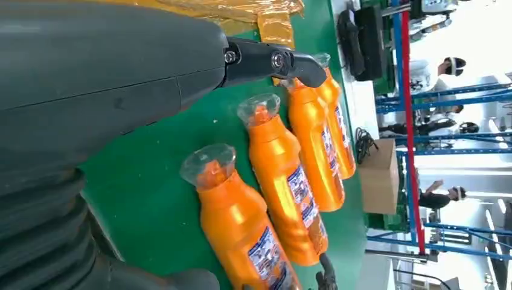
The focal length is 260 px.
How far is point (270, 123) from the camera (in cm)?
34.6
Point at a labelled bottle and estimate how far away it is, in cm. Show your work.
Pixel: (235, 222)
Edges: (206, 237), (266, 212)
Size in the image = sqrt((266 - 206)^2 + (237 - 212)^2) = 65 px
Physical size: about 7.3 cm
Depth = focal length * physical size / size in the image = 260 * 7.3 / 65 = 29.2 cm
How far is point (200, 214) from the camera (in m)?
0.296
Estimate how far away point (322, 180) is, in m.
0.496
